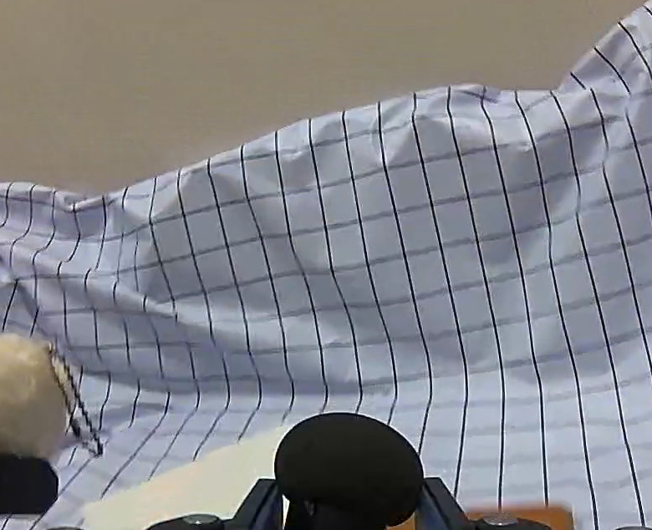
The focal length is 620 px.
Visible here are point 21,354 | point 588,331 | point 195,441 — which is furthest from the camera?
point 195,441

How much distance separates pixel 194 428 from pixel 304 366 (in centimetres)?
12.8

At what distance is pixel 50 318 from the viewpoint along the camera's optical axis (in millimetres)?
637

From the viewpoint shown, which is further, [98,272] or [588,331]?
[98,272]

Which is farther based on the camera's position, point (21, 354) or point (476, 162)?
point (476, 162)

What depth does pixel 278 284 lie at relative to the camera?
615 mm

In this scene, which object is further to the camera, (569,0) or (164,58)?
(164,58)

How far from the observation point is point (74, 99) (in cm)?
64.5

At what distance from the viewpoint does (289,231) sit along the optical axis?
1.967 feet

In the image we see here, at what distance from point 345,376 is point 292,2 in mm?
373

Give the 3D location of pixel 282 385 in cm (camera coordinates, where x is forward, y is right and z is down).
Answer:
(61.9, -4.3, 12.0)

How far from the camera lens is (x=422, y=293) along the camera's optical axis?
579 mm

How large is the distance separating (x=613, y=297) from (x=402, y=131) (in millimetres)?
241

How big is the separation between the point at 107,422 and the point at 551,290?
1.526 feet

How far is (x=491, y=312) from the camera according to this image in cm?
56.9

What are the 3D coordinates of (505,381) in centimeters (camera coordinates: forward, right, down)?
(55.9, 16.6, 10.6)

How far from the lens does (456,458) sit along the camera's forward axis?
48.9cm

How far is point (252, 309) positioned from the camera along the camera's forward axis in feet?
2.040

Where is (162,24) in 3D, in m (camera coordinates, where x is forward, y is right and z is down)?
(0.607, -0.170, -0.253)

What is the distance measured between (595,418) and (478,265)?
6.90 inches

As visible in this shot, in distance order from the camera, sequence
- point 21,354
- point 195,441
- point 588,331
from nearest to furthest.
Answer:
point 21,354
point 588,331
point 195,441

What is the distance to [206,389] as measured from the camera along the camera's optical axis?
63.9 cm

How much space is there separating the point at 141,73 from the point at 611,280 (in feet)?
1.659
